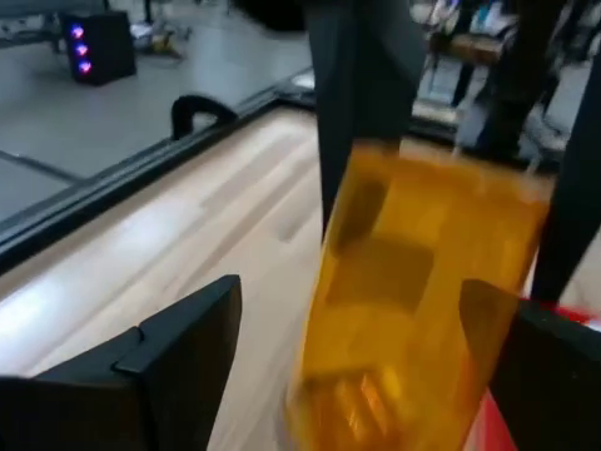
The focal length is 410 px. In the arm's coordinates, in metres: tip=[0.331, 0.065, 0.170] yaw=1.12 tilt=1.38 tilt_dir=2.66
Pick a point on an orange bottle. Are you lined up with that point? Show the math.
Orange bottle: at (435, 227)
Spot straight below the gripper: below the picture
Gap right in the picture ≈ 0.008 m
Gap up in the picture ≈ -0.017 m (measured parallel to the ground, though from here the point appears above the landing spot)
Picture right, in the arm's axes = (cos(yaw), sin(yaw)) = (cos(1.12), sin(1.12)) = (0.436, 0.900)
Picture up, in the arm's axes = (-sin(yaw), cos(yaw)) = (-0.900, 0.436)
Move = gap right × picture right + gap up × picture up = 0.008 × (0.436, 0.900) + (-0.017) × (-0.900, 0.436) = (0.019, 0.000) m
Goal = tip + move = (0.331, 0.065) + (0.019, 0.000) = (0.350, 0.065) m
Distance to move = √(0.019² + 0.000²) = 0.019 m
Lined up (within 0.02 m)? 0.019 < 0.02, so yes
